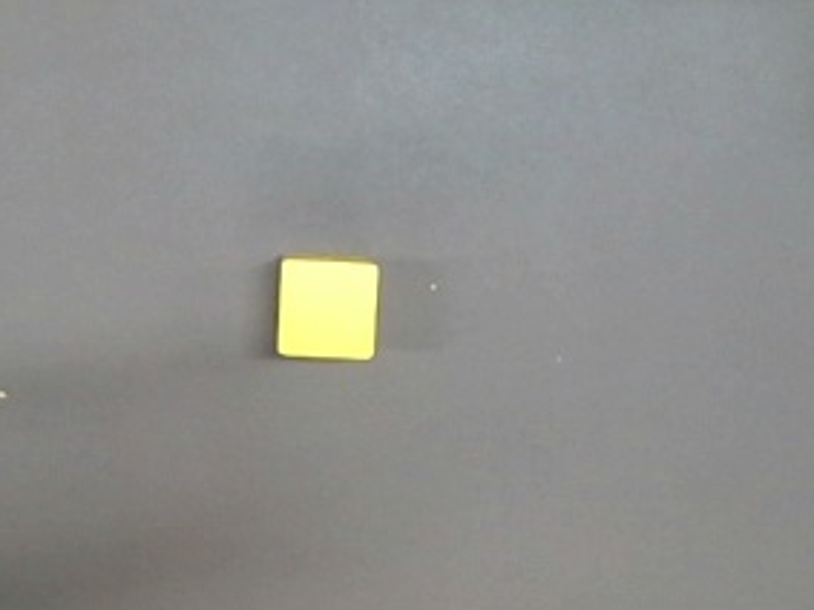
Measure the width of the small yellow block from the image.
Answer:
5.0 cm
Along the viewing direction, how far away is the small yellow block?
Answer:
56.5 cm
